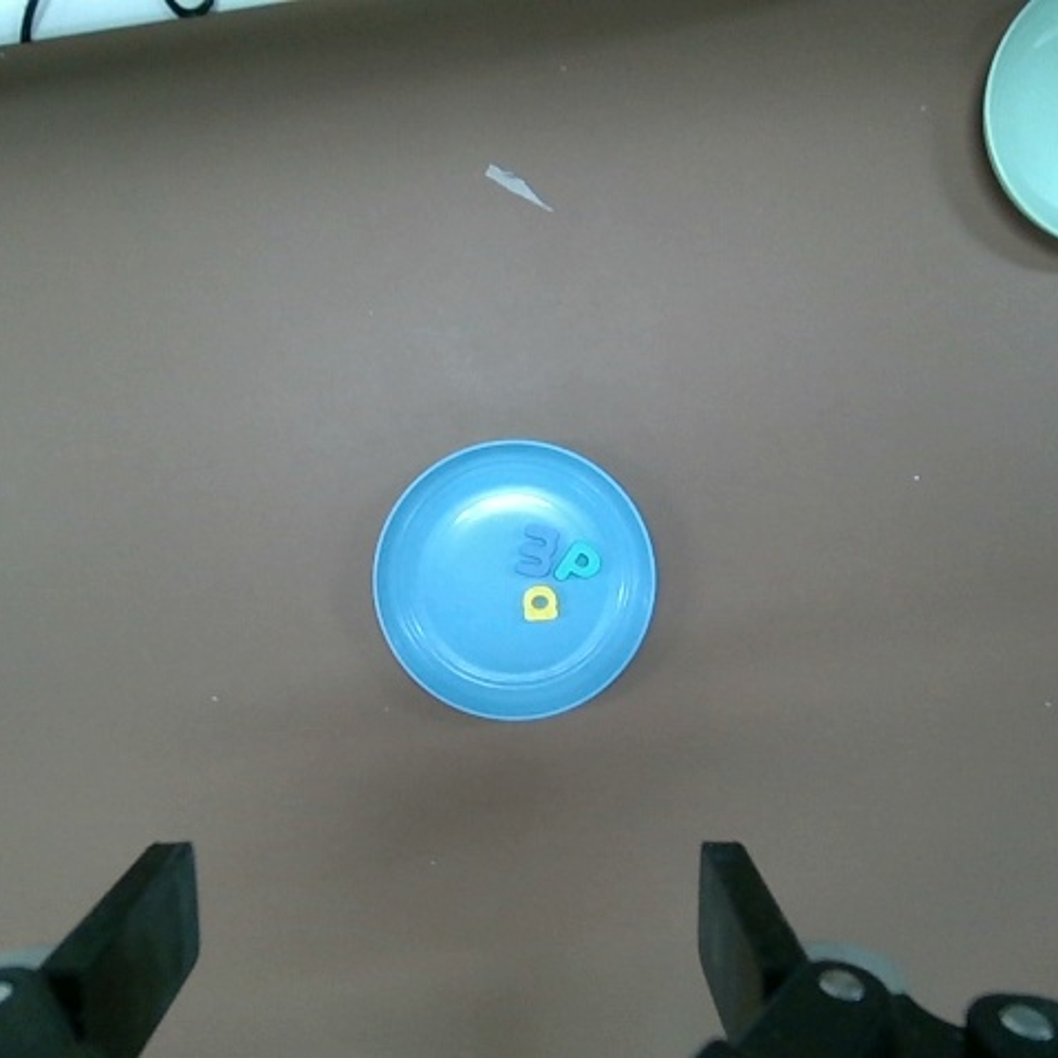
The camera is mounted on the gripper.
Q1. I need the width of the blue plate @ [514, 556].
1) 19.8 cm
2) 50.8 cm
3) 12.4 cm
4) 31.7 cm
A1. 1

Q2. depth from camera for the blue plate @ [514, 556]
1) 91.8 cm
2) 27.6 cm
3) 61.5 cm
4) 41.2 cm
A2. 3

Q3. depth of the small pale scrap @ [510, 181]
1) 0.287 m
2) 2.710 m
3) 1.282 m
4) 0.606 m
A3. 4

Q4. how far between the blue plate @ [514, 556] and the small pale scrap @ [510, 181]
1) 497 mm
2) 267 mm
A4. 2

